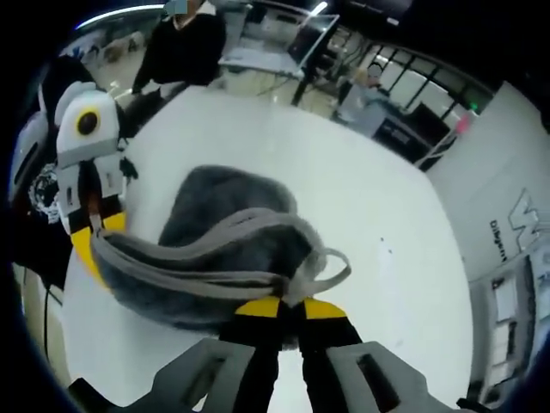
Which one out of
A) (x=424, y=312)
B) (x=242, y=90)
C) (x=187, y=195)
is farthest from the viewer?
(x=242, y=90)

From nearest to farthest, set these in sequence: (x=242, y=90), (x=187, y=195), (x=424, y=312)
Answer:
(x=187, y=195)
(x=424, y=312)
(x=242, y=90)

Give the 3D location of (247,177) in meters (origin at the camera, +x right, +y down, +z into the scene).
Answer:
(-0.060, -0.059, 0.282)

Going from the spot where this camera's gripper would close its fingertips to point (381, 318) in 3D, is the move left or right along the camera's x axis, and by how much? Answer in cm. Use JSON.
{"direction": "right", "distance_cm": 16.7}

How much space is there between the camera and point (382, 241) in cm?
36.8

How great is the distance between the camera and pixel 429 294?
33.5 centimetres

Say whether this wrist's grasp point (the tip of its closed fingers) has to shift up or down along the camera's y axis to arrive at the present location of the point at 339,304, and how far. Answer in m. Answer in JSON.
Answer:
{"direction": "down", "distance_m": 0.088}

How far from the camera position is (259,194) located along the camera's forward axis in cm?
27.4

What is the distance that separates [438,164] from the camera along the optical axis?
1.841 m

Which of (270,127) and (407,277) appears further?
(270,127)

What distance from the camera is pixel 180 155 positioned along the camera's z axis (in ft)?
0.997

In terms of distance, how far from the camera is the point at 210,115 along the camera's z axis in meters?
0.403

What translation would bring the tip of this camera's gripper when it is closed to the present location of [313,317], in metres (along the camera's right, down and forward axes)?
(0.003, -0.002, -0.045)

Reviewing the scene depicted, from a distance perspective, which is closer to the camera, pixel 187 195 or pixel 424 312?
pixel 187 195

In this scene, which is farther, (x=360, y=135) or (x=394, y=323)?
(x=360, y=135)

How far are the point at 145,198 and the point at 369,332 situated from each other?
17.40 inches

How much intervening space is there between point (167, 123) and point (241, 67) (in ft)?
0.909

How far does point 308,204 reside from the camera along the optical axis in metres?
0.346

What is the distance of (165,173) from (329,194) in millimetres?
333

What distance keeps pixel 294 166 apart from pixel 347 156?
21.7cm

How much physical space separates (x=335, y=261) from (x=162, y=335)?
29.0cm

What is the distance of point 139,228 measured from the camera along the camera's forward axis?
0.685 ft

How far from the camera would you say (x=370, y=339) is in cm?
23.5

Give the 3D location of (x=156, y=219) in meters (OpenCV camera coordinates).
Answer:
(-0.196, 0.008, 0.227)

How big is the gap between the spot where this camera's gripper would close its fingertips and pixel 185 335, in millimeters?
168

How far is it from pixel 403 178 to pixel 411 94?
3941 millimetres

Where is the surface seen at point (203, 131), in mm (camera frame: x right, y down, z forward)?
(-192, -194, 361)
